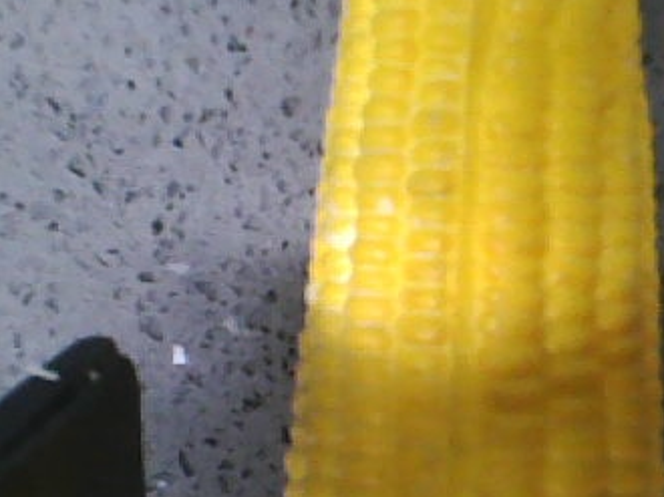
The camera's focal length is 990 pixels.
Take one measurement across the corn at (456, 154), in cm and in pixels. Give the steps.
Real size ~ 4.5 cm
Edges: (324, 154), (650, 154)
Size in pixels = 650 - 324 = 326 px
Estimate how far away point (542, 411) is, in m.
0.120
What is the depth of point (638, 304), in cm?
13.0
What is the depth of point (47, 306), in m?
0.158
